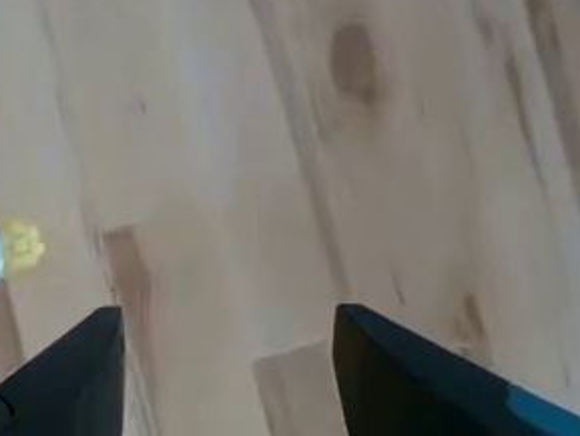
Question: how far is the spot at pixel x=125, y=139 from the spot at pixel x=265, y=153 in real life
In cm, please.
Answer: around 5.5 cm

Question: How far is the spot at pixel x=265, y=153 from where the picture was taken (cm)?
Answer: around 25.3 cm

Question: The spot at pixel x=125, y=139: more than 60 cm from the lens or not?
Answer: nope

